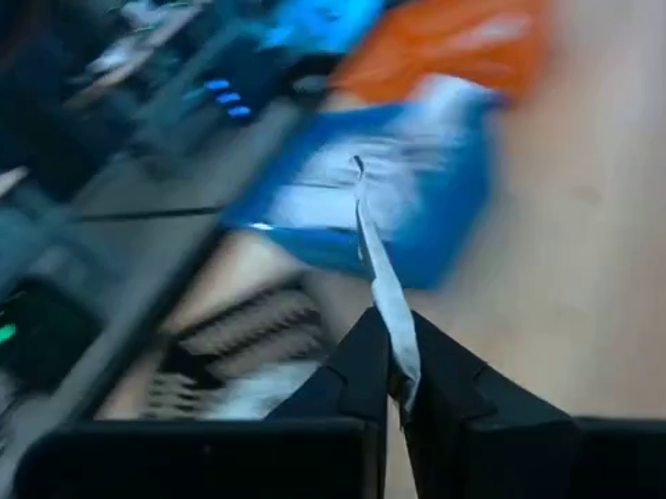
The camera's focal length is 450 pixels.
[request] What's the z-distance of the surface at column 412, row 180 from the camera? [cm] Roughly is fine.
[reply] The surface at column 412, row 180 sits about 25 centimetres away.
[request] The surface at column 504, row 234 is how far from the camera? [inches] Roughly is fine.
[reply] Approximately 10 inches.
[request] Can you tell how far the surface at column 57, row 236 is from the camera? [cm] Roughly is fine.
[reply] It's roughly 262 centimetres from the lens.
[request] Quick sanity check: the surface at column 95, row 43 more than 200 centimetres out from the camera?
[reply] yes
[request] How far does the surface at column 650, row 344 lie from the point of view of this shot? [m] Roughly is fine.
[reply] I'd estimate 0.17 metres.
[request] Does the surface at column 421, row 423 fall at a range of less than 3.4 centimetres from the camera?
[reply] no
